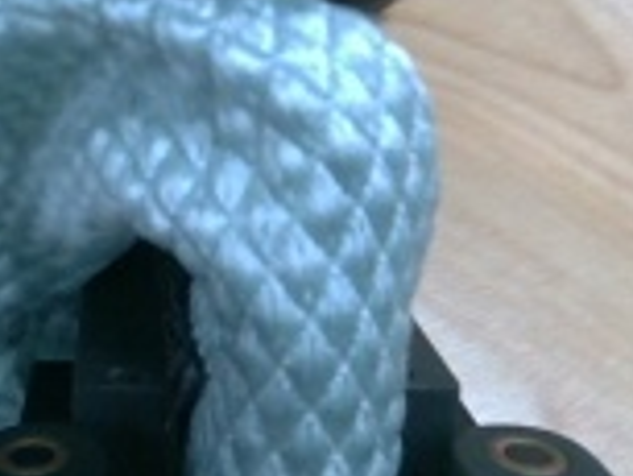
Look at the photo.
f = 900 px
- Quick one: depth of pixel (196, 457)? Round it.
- roughly 7 cm
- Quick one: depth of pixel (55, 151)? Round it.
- roughly 7 cm
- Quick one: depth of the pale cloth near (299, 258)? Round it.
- roughly 7 cm
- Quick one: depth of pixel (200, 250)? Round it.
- roughly 7 cm
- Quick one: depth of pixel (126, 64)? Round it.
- roughly 7 cm
